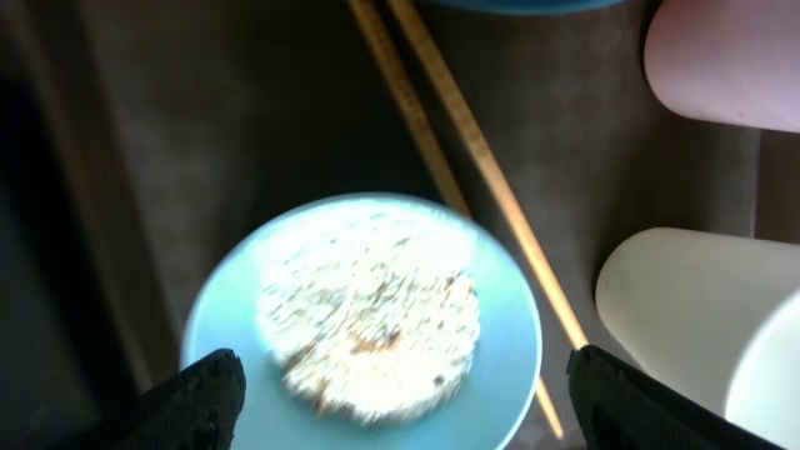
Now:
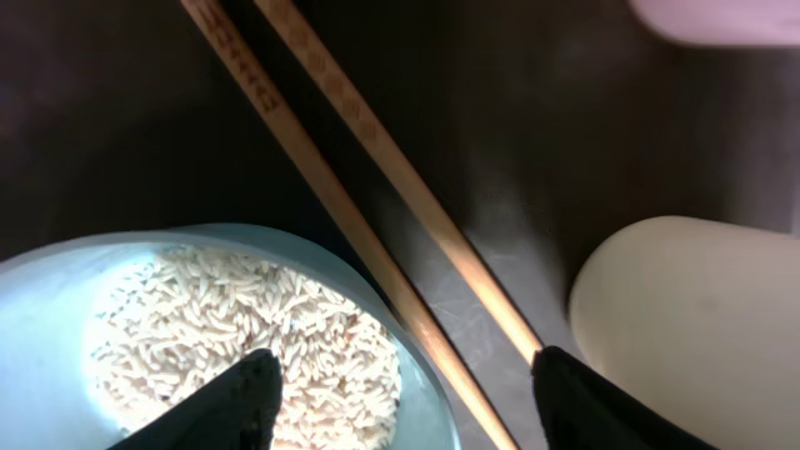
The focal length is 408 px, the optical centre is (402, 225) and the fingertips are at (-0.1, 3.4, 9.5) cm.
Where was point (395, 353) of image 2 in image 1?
[477, 307]
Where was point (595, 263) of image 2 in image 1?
[615, 258]
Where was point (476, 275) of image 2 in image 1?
[538, 258]
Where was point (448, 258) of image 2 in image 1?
[520, 244]
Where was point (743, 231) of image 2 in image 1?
[717, 237]
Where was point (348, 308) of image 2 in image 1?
[449, 273]
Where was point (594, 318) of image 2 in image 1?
[615, 295]
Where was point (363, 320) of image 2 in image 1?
[457, 281]
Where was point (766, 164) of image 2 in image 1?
[732, 196]
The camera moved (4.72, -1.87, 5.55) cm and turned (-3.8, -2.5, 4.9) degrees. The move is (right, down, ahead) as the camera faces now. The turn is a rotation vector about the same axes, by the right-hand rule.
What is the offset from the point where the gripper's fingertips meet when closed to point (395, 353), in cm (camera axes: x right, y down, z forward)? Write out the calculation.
Match in image 1: (477, 307)
Lens distortion: small
Without the rotation = (477, 307) rotated by (3.8, 2.5, -4.9) degrees = (500, 272)
Disparity in x = 500 - 395 = 105 px
Pixels from centre = 500 - 402 = 98 px
Depth = (focal length * move right - pixels from centre * move ahead) / disparity = (408 * 4.72 - 98 * 5.55) / 105 = (1925.76 - 543.9) / 105 = 1381.86 / 105 = 13.2 cm
Right of the camera = (x - centre x) * depth / focal length = (395 - 402) * 13.2 / 408 = -0.2 cm
Down from the camera = (y - centre y) * depth / focal length = (353 - 225) * 13.2 / 408 = 4.1 cm
From the fingertips = (right, down, depth) - fingertips = (-0.2, 4.1, 13.2) - (-0.1, 3.4, 9.5) = (-0.1, 0.7, 3.7) cm
If I closed now, would that point be between the fingertips? no
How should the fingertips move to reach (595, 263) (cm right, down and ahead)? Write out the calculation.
Match in image 1: (615, 258)
Lens distortion: small
Without the rotation = (615, 258) rotated by (3.8, 2.5, -4.9) degrees = (639, 212)
Disparity in y = 212 - 263 = -51 px
Pixels from centre = 212 - 225 = -13 px
Depth = (focal length * move down - pixels from centre * move ahead) / disparity = (408 * (-1.87) - (-13) * 5.55) / (-51) = (-762.96 - (-72.15)) / (-51) = -690.81 / (-51) = 13.5 cm
Right of the camera = (x - centre x) * depth / focal length = (595 - 402) * 13.5 / 408 = 6.4 cm
Down from the camera = (y - centre y) * depth / focal length = (263 - 225) * 13.5 / 408 = 1.3 cm
From the fingertips = (right, down, depth) - fingertips = (6.4, 1.3, 13.5) - (-0.1, 3.4, 9.5) = (6.5, -2.1, 4.0) cm
If I closed now, would that point be between the fingertips? no
